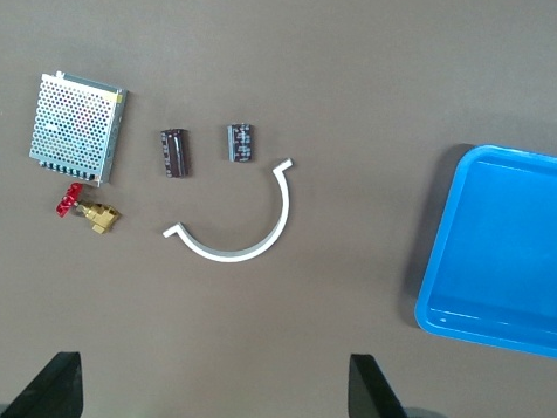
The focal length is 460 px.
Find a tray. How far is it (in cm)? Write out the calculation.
Pixel: (518, 275)
Edges: (512, 349), (548, 156)
Size in pixels = √((548 - 512)² + (349 - 156)²) = 196 px
Real size ≈ 26.5 cm
Distance from the camera = focal length × real size / size in pixels = 460 × 26.5 / 196 = 62.2 cm
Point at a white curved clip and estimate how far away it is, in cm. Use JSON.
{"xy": [238, 255], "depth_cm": 62.2}
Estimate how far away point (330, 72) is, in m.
0.583
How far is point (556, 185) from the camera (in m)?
0.597
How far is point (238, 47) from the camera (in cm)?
58.3
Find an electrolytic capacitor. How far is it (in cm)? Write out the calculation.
Pixel: (173, 138)
Edges: (173, 129), (176, 177)
Size in pixels = √((176 - 173)² + (177 - 129)²) = 48 px
Real size ≈ 6.2 cm
Distance from the camera = focal length × real size / size in pixels = 460 × 6.2 / 48 = 59.4 cm
